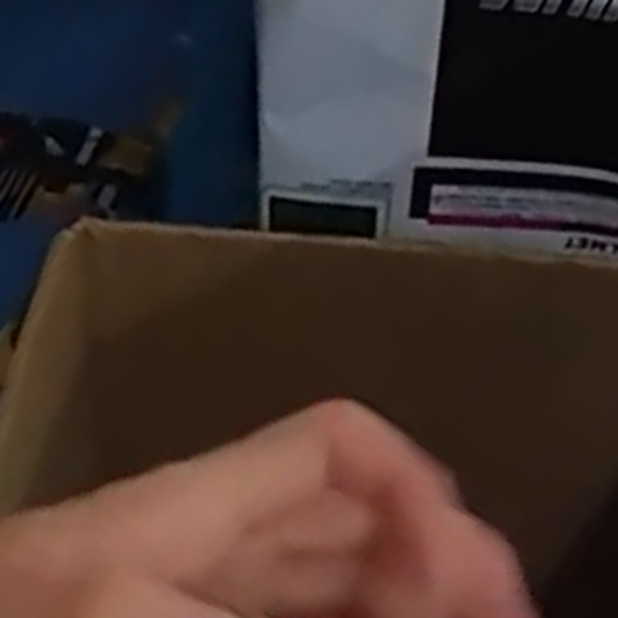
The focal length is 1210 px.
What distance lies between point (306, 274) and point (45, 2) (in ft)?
4.285

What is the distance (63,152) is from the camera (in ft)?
5.198

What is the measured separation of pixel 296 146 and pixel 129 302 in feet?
0.510

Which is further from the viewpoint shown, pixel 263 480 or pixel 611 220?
pixel 611 220

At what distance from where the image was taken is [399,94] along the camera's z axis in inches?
30.18

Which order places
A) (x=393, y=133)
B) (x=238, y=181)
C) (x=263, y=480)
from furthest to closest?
1. (x=238, y=181)
2. (x=393, y=133)
3. (x=263, y=480)

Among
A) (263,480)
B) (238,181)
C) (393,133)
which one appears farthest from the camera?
(238,181)

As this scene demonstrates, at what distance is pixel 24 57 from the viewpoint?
1970 millimetres

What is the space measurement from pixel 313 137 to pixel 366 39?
0.246 feet

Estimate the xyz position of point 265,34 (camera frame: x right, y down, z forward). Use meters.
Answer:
(-0.027, -0.171, 0.743)

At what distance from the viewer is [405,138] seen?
783 millimetres

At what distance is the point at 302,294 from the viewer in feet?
2.632

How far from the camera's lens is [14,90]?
77.78 inches

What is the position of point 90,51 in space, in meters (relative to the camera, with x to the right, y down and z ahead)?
(-0.352, -0.414, 1.926)

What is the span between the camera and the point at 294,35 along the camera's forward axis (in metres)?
0.738

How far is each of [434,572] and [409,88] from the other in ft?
1.797

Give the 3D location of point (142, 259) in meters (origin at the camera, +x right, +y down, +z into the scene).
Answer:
(-0.112, -0.034, 0.818)

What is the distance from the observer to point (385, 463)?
0.246 metres

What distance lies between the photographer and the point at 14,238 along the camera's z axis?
149.2cm

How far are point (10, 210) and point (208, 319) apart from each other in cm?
78.6

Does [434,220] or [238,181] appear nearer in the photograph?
[434,220]

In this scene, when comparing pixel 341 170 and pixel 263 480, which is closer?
pixel 263 480
